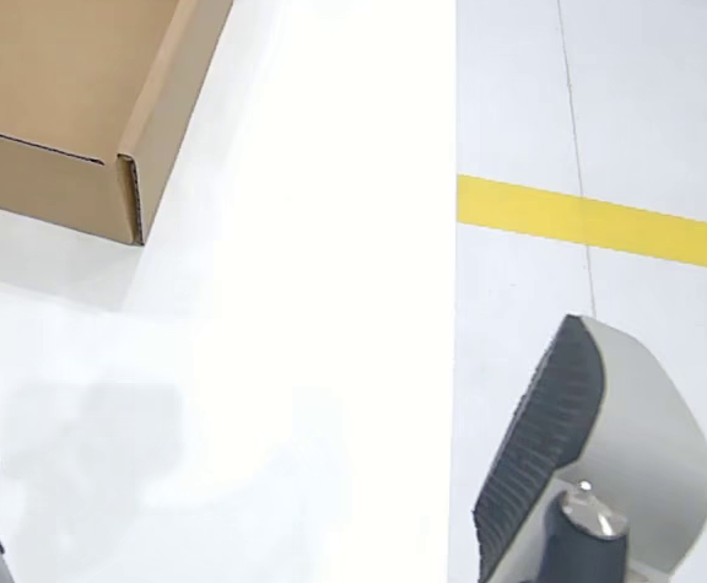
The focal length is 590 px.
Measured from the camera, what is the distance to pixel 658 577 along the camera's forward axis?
8.5 cm

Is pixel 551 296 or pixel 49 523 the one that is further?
pixel 551 296

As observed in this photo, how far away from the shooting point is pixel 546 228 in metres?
0.984

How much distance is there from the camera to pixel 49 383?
0.734 ft

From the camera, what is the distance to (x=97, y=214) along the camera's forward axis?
0.235 m

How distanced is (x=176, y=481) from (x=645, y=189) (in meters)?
1.049

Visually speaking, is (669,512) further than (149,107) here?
No

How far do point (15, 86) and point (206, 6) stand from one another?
0.100 meters

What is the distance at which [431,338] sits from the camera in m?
0.275

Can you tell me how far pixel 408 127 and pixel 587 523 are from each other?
0.263m

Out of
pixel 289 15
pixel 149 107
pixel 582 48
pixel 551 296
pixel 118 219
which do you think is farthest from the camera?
pixel 582 48

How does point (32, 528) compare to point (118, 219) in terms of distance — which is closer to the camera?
point (32, 528)

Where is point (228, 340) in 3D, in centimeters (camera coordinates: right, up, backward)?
(-5.5, -2.4, -25.0)

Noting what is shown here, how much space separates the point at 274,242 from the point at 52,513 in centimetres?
14.5

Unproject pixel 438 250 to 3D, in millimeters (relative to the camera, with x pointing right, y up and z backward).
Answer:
(39, 16, -292)

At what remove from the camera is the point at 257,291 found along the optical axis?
0.261 metres

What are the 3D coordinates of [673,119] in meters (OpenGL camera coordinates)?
(0.594, 0.314, -1.160)

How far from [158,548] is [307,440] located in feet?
0.232

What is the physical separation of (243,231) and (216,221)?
13mm

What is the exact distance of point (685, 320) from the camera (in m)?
0.996

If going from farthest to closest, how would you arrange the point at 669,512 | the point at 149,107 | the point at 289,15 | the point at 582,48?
1. the point at 582,48
2. the point at 289,15
3. the point at 149,107
4. the point at 669,512

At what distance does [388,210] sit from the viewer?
0.962 ft

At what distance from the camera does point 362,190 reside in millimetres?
294
